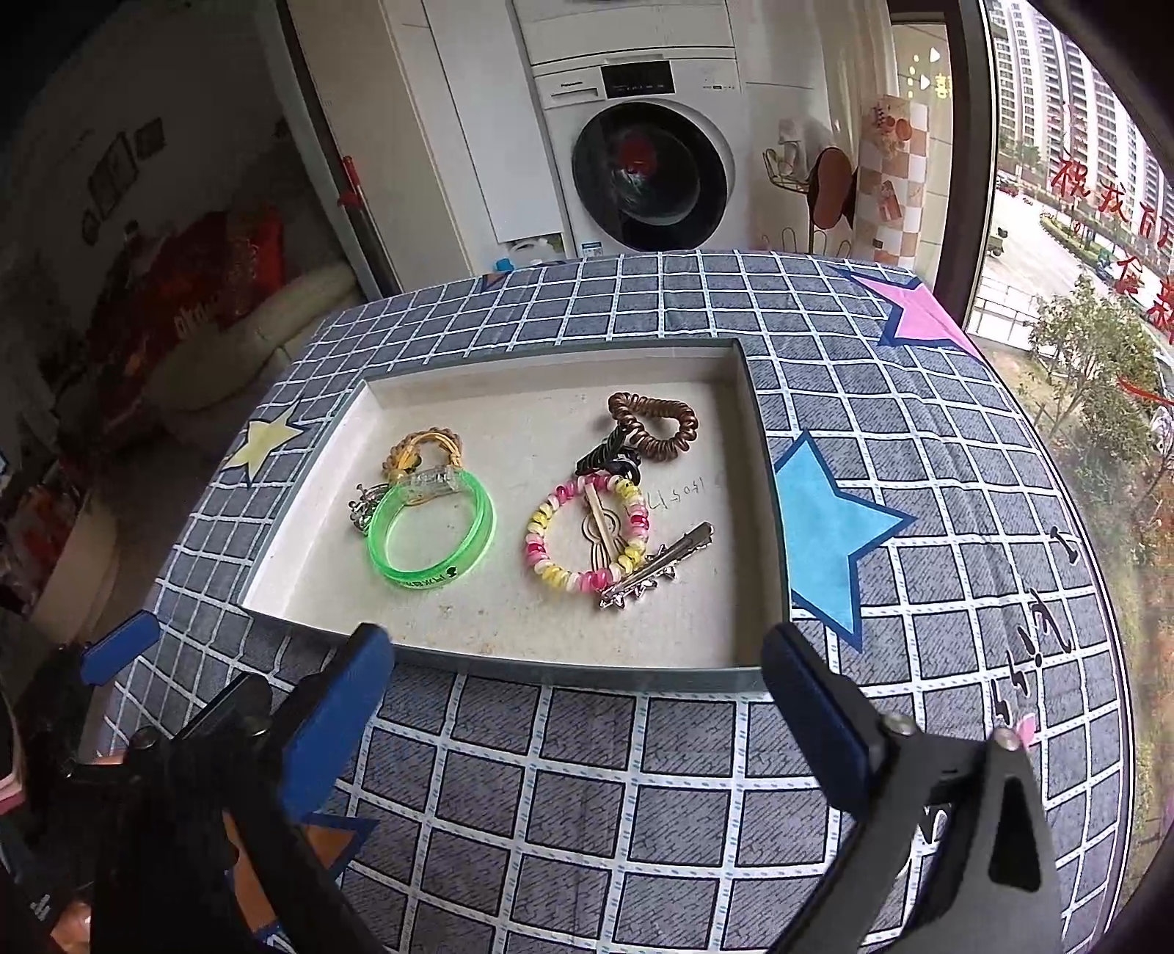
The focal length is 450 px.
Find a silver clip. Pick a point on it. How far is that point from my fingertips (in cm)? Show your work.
Where the fingertips would meet: pixel (578, 625), depth ≈ 12.9 cm
Silver clip: pixel (698, 538), depth ≈ 20.9 cm
Ahead = object depth - fingertip depth = 20.9 - 12.9 = 8.0 cm
Right of the fingertips ≈ 5.8 cm
Down from the fingertips ≈ -1.9 cm
Total distance = sqrt(ahead^2 + right^2 + down^2) = sqrt(8.0^2 + 5.8^2 + (-1.9)^2) = 10.1 cm
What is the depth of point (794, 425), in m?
0.256
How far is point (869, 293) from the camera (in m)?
0.344
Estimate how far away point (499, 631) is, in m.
0.210
